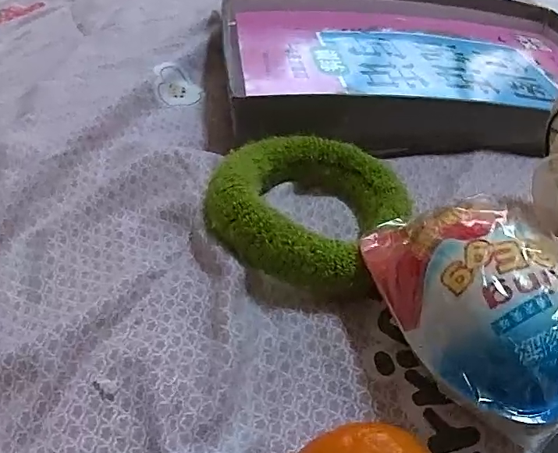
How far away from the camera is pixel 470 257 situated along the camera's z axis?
4.36 inches

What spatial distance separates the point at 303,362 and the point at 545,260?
0.240 feet

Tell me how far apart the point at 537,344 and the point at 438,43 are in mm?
300

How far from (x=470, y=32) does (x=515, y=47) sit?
0.131ft

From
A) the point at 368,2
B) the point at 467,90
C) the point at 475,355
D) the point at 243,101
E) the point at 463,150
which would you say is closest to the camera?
the point at 475,355

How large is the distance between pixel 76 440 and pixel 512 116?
0.224 m

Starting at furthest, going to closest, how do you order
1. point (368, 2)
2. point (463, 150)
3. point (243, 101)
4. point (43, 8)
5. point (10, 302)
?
point (43, 8) > point (368, 2) > point (463, 150) > point (243, 101) > point (10, 302)

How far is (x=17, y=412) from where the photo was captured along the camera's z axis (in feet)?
0.371

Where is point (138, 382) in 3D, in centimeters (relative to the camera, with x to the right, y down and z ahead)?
(-4.0, 4.2, 12.5)

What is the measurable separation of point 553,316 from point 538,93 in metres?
0.250

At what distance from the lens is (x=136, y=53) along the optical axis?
30.8 cm

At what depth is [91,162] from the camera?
20.4 centimetres

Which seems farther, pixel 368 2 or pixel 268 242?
pixel 368 2

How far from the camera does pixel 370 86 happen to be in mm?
274

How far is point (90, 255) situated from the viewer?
0.532 ft

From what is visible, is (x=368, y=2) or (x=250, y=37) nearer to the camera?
(x=250, y=37)

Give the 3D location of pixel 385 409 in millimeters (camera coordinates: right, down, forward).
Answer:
(30, 50, 124)

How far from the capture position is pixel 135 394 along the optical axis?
122mm

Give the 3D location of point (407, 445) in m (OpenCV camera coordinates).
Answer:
(0.029, 0.048, 0.097)

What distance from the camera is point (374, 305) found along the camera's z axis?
15.1cm

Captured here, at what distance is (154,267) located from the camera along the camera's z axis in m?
0.159

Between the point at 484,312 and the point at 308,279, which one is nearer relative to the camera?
the point at 484,312

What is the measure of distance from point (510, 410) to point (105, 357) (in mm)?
111
